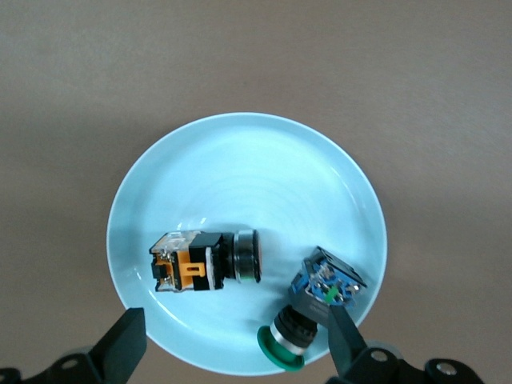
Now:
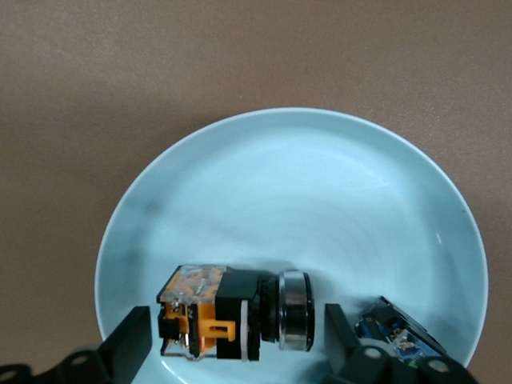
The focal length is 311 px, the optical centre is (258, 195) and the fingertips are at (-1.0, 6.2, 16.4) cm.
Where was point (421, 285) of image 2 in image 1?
[345, 235]
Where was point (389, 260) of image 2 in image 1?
[320, 220]
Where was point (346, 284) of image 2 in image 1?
[289, 238]
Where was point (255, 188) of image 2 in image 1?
[217, 171]
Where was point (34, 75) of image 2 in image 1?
[53, 103]
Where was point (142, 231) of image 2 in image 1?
[137, 210]
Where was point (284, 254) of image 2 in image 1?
[242, 219]
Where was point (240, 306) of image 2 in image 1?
[205, 251]
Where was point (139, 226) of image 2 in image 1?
[135, 206]
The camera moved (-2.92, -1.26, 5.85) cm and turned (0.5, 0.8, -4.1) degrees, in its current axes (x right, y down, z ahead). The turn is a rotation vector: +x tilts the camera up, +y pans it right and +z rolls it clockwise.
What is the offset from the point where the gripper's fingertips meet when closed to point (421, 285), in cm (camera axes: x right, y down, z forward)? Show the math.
Match in image 1: (345, 235)
Lens distortion: small
Without the rotation = (345, 235) rotated by (-0.5, -0.8, 4.1) degrees = (337, 244)
Disparity in x = 337 − 421 = -84 px
Pixels from centre = 337 − 258 = 79 px
Depth = (focal length × move right − pixels from centre × move ahead) ÷ disparity = (311 × (-2.92) − 79 × 5.85) ÷ (-84) = (-908.12 − 462.15) ÷ (-84) = -1370.27 ÷ (-84) = 16.3 cm
Right of the camera = (x − centre x) × depth ÷ focal length = (421 − 258) × 16.3 ÷ 311 = 8.5 cm
Down from the camera = (y − centre y) × depth ÷ focal length = (285 − 195) × 16.3 ÷ 311 = 4.7 cm
From the fingertips = (right, down, depth) − fingertips = (8.5, 4.7, 16.3) − (-1.0, 6.2, 16.4) = (9.5, -1.5, -0.1) cm
Would the fingertips close on that exact spot? no
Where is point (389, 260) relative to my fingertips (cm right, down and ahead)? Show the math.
Match in image 1: (320, 220)
Lens distortion: small
Without the rotation = (320, 220) rotated by (-0.5, -0.8, 4.1) degrees = (314, 227)
Disparity in x = 314 − 389 = -75 px
Pixels from centre = 314 − 258 = 56 px
Depth = (focal length × move right − pixels from centre × move ahead) ÷ disparity = (311 × (-2.92) − 56 × 5.85) ÷ (-75) = (-908.12 − 327.6) ÷ (-75) = -1235.72 ÷ (-75) = 16.5 cm
Right of the camera = (x − centre x) × depth ÷ focal length = (389 − 258) × 16.5 ÷ 311 = 7.0 cm
Down from the camera = (y − centre y) × depth ÷ focal length = (260 − 195) × 16.5 ÷ 311 = 3.4 cm
From the fingertips = (right, down, depth) − fingertips = (7.0, 3.4, 16.5) − (-1.0, 6.2, 16.4) = (8.0, -2.8, 0.1) cm
Would the fingertips close on that exact spot? no
